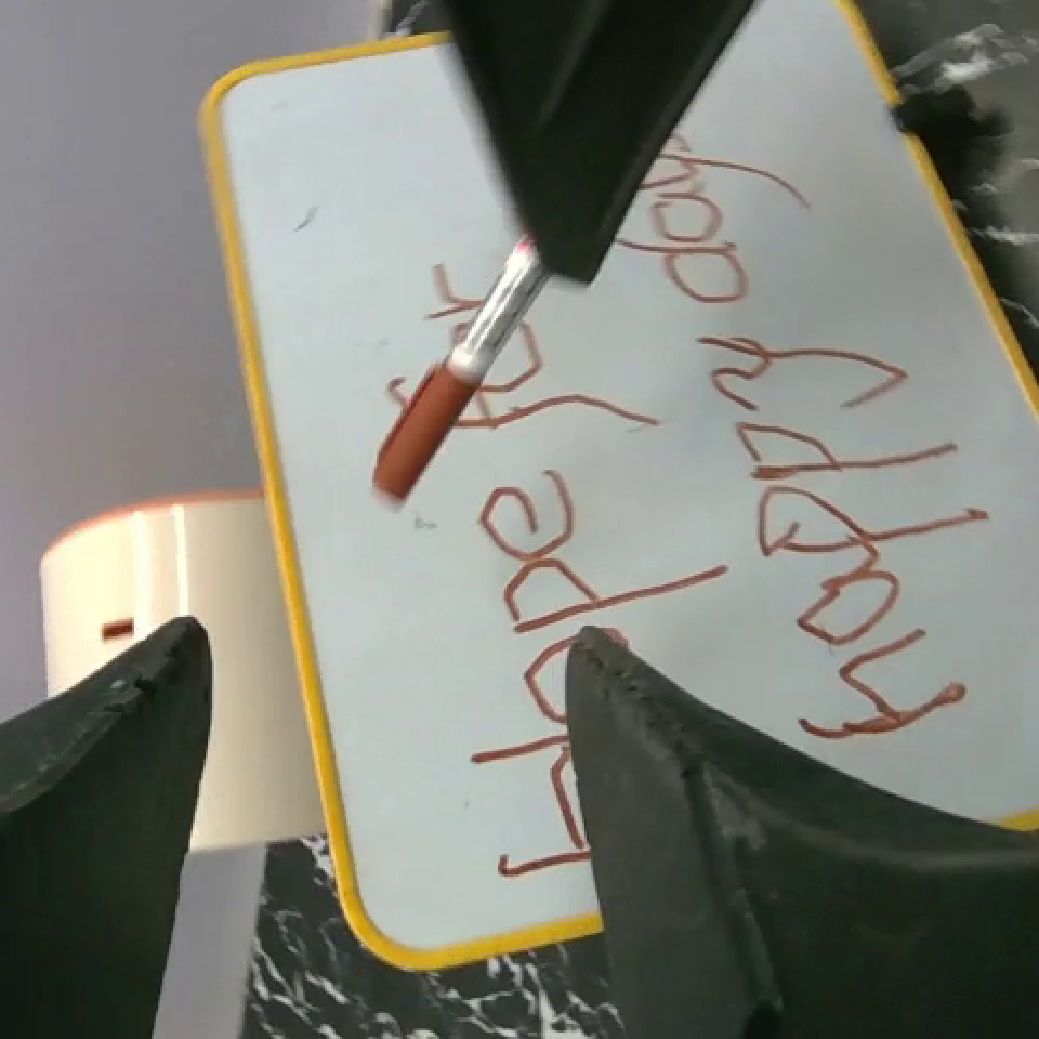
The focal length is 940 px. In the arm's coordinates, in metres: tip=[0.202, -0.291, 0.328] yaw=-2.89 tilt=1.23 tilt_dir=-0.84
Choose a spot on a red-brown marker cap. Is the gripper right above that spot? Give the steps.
Red-brown marker cap: pixel (444, 395)
Going straight down, the gripper lands at: (1013, 633)
Offset right in the picture ≈ -0.051 m
Offset up in the picture ≈ 0.059 m
Picture right, in the arm's axes = (cos(yaw), sin(yaw)) = (cos(-2.89), sin(-2.89)) = (-0.969, -0.249)
Picture up, in the arm's axes = (-sin(yaw), cos(yaw)) = (0.249, -0.969)
Move = offset right · picture right + offset up · picture up = -0.051 · (-0.969, -0.249) + 0.059 · (0.249, -0.969) = (0.064, -0.044) m
New position = tip + move = (0.202, -0.291) + (0.064, -0.044) = (0.266, -0.335) m
Distance to move = √(0.064² + (-0.044)²) = 0.078 m
Lined up (within 0.02 m)? 0.078 ≥ 0.02, so no
